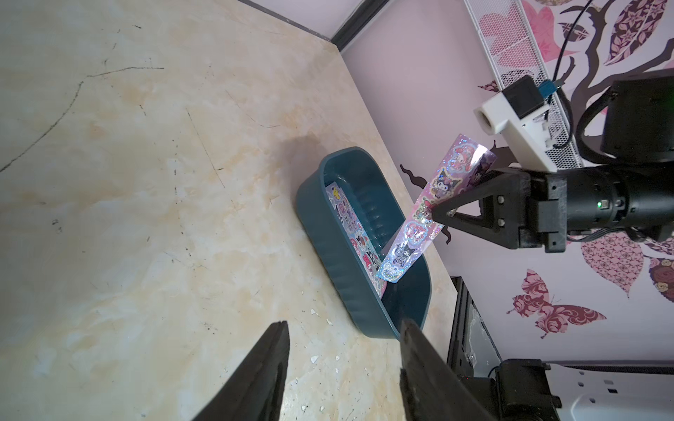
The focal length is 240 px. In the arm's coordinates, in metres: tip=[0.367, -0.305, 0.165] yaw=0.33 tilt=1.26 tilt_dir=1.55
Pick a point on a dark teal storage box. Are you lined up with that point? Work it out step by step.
Dark teal storage box: pixel (349, 167)
Going straight down, the gripper lands at: (198, 360)
Offset right in the picture ≈ 0.134 m
Offset up in the picture ≈ 0.254 m
Picture right, in the arm's axes = (cos(yaw), sin(yaw)) = (cos(0.33), sin(0.33)) = (0.946, 0.324)
Picture up, in the arm's axes = (-sin(yaw), cos(yaw)) = (-0.324, 0.946)
Move = offset right * picture right + offset up * picture up = 0.134 * (0.946, 0.324) + 0.254 * (-0.324, 0.946) = (0.044, 0.284) m
New position = tip + move = (0.367, -0.305) + (0.044, 0.284) = (0.411, -0.021) m
Distance to move = sqrt(0.044^2 + 0.284^2) = 0.287 m
Lined up (within 0.02 m)? 0.287 >= 0.02, so no
